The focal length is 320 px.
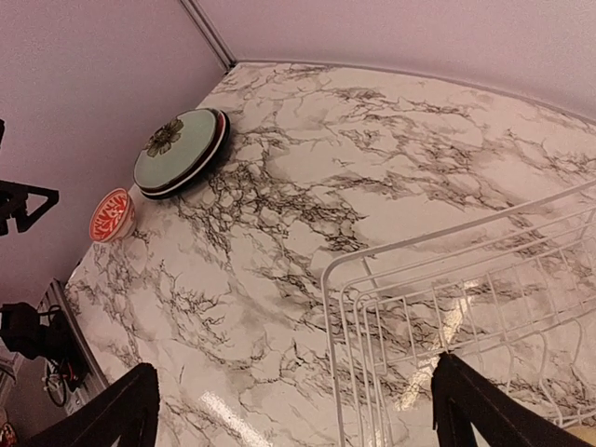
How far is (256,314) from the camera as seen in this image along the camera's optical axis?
0.384 meters

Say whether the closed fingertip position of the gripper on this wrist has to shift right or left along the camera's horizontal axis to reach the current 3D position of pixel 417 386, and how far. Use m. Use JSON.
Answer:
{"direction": "right", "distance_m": 0.125}

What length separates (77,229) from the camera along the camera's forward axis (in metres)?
0.647

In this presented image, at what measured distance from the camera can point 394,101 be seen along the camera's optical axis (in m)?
0.469

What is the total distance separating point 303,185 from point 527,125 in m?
0.341

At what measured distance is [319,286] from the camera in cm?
37.1

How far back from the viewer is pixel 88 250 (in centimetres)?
68.0

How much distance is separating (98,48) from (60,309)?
57.0 cm

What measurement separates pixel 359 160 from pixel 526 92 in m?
0.294

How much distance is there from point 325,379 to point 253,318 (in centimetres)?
11.9

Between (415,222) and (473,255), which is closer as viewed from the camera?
(473,255)

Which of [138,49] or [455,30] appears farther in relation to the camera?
[138,49]

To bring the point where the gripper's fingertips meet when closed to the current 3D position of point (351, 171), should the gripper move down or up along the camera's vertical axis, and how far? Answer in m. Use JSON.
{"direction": "up", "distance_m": 0.120}

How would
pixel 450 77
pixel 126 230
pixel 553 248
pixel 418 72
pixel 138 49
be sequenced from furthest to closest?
pixel 138 49 > pixel 126 230 > pixel 418 72 > pixel 450 77 > pixel 553 248

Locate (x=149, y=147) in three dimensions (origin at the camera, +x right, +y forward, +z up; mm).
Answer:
(-298, 623, 155)

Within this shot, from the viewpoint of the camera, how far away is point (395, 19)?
42.6 centimetres

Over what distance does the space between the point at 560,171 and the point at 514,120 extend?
103mm

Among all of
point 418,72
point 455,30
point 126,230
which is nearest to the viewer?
point 455,30

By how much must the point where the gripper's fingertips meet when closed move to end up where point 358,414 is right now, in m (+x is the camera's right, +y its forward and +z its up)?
(0.068, 0.184, -0.142)

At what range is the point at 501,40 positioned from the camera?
338 millimetres

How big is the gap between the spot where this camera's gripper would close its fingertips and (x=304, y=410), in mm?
258

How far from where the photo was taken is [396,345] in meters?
0.302

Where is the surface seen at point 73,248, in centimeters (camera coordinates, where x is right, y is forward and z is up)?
(-52.2, 65.0, -6.5)

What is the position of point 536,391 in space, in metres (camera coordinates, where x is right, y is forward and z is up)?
(0.238, 0.215, -0.164)

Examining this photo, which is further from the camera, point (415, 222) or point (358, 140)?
point (358, 140)

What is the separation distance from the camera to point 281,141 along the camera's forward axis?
1.713ft

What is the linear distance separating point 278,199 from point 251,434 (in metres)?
0.313
